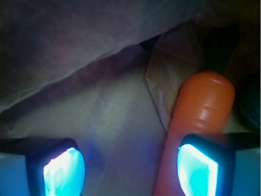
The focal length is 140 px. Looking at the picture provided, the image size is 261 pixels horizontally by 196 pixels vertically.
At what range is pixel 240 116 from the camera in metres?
0.094

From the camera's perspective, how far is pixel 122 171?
76 mm

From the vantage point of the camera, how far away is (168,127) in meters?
0.082

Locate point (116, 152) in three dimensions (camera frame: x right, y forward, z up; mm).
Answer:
(-5, 78, -31)

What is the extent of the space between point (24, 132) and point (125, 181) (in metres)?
0.070

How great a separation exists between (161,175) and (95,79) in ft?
0.234

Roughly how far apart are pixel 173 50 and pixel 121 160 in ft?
0.261

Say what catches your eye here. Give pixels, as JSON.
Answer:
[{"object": "orange carrot", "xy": [203, 106]}]

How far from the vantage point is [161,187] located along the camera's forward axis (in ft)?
0.236

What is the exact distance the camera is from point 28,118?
0.085 metres

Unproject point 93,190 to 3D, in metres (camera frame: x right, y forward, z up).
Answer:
(-0.018, 0.074, -0.051)

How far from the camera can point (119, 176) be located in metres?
0.075

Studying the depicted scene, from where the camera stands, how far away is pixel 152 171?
77 mm

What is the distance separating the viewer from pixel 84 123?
8.3 centimetres
